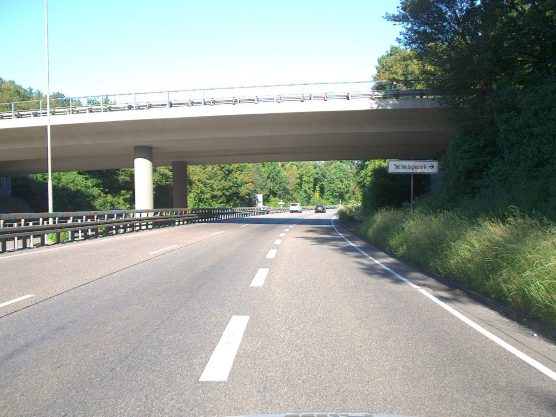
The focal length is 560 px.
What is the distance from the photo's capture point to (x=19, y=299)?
919 cm

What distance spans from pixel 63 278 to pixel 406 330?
7.50 m

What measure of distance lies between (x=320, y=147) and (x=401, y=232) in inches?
989

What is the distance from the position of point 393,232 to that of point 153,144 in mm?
21758

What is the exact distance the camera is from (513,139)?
20392 millimetres

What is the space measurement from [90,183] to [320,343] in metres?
69.2

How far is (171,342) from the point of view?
6.42m

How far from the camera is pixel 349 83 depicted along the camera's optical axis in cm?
3080

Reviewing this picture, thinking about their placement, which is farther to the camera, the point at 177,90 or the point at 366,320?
the point at 177,90

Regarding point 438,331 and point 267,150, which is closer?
point 438,331

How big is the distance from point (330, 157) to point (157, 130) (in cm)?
1570

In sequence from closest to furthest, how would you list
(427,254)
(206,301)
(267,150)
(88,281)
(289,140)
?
(206,301), (88,281), (427,254), (289,140), (267,150)

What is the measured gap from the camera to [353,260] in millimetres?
16332

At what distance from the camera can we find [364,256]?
1749 cm

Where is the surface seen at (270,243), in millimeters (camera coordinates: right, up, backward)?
(-283, -1358, -23220)

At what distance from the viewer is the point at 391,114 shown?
31.8 metres

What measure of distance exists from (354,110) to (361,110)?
1.40ft

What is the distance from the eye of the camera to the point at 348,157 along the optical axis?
150 ft

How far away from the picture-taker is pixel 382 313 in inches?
327

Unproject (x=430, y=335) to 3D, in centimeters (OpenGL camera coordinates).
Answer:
(186, -148, -680)

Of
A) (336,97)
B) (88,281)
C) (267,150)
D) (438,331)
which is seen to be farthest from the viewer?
(267,150)

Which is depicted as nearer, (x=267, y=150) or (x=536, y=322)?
(x=536, y=322)

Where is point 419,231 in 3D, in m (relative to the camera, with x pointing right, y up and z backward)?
(3.62, -0.56, -14.22)
